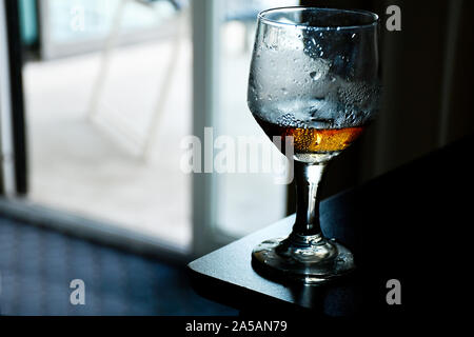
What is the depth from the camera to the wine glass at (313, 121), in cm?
67.3
